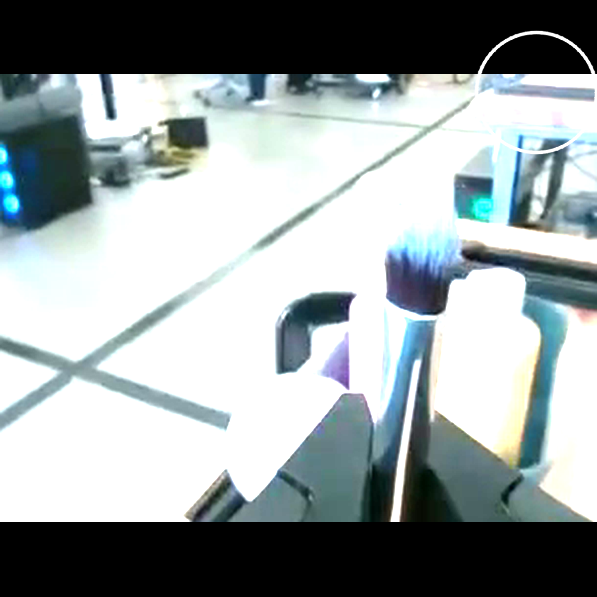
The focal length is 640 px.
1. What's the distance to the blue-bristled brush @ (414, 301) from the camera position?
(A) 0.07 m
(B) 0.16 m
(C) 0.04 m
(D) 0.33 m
(A)
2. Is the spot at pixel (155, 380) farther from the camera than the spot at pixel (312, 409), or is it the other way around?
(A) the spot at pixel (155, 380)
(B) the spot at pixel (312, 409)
(A)
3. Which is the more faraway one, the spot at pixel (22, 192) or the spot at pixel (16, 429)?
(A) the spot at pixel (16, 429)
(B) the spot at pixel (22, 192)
(B)
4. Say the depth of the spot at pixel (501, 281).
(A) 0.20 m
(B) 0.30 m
(B)
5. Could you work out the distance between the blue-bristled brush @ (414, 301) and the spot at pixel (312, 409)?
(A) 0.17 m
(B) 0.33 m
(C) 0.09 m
(A)
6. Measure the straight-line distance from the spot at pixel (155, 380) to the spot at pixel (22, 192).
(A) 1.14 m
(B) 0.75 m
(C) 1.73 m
(C)
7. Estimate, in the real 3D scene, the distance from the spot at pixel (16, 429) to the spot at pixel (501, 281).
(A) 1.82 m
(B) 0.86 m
(A)
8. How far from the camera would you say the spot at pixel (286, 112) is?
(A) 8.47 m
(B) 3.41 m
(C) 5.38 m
(C)
